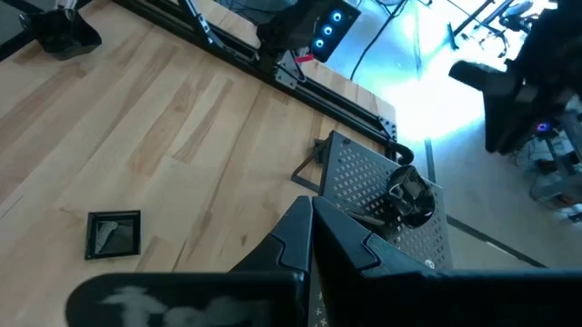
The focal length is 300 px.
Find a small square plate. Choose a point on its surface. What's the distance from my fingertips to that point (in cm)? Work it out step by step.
Where the fingertips would meet: pixel (318, 212), depth ≈ 10.9 cm
Small square plate: pixel (114, 226), depth ≈ 39.5 cm
Ahead = object depth - fingertip depth = 39.5 - 10.9 = 28.6 cm
Right of the fingertips ≈ -24.6 cm
Down from the fingertips ≈ 6.9 cm
Total distance = sqrt(ahead^2 + right^2 + down^2) = sqrt(28.6^2 + (-24.6)^2 + 6.9^2) = 38.4 cm
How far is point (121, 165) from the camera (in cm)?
44.8
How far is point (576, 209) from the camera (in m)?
3.078
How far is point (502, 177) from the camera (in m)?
2.855
